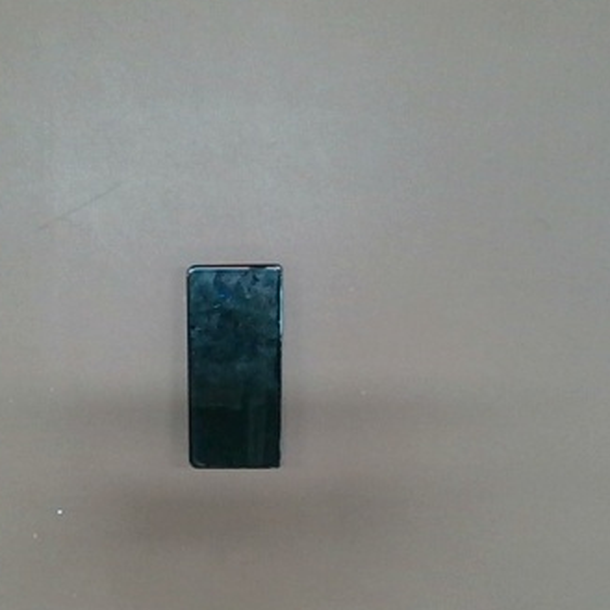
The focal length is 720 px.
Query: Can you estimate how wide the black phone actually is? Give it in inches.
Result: About 2.8 inches.
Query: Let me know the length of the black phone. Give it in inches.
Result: About 6.1 inches.
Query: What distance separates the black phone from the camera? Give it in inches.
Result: About 21.5 inches.
